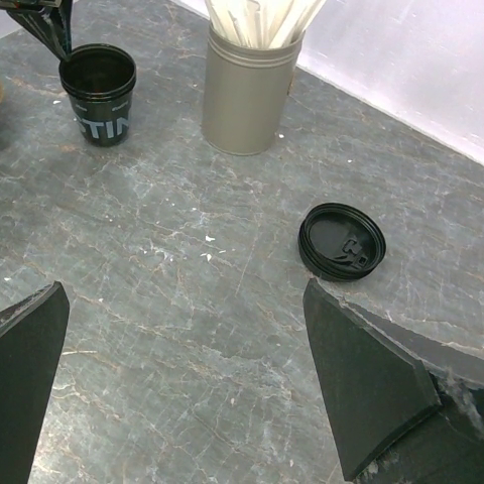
I need the length of the black cup near (98, 70). [centimetres] -> 12.0 centimetres
The lid near (341, 239) width, in centimetres? -> 9.6 centimetres
Compute the depth of the lid near (341, 239) in camera coordinates. [centimetres] -> 48.8 centimetres
How wide is the black cup near (98, 70), so I know how far to open the claw, in centimetres? -> 7.2 centimetres
If I'm looking through this camera, how far away is the black cup near (98, 70), in centimetres? -> 54.1 centimetres
